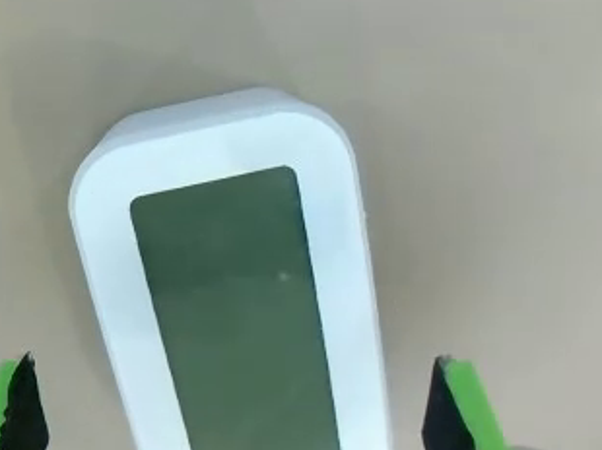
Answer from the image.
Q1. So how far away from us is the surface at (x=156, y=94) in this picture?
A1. Depth: 20.0 centimetres.

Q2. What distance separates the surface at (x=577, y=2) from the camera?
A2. 21.2 centimetres from the camera.

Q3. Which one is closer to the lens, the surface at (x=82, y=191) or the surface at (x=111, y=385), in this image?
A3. The nearer one is the surface at (x=82, y=191).

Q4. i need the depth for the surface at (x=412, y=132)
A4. 21.6 centimetres, roughly.

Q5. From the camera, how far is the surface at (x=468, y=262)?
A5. It's roughly 23.4 centimetres from the lens.

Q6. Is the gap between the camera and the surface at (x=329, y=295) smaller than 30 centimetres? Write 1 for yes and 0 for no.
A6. 1

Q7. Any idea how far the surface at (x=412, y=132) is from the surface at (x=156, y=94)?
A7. My estimate is 7.9 centimetres.

